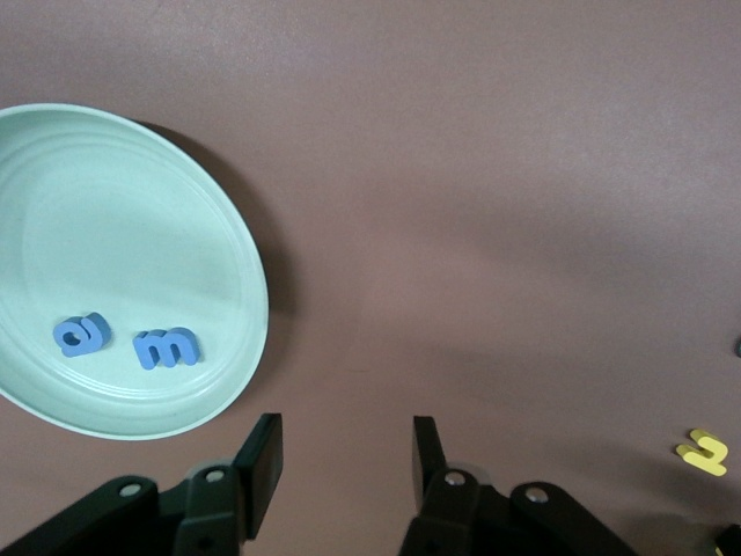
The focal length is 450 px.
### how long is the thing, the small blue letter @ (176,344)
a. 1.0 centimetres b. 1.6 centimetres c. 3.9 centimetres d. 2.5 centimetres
c. 3.9 centimetres

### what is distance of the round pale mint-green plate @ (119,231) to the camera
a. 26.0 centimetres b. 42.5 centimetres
a. 26.0 centimetres

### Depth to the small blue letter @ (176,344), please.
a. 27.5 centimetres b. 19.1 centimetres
a. 27.5 centimetres

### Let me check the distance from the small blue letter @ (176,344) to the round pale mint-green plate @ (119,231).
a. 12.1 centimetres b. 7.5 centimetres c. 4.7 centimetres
b. 7.5 centimetres

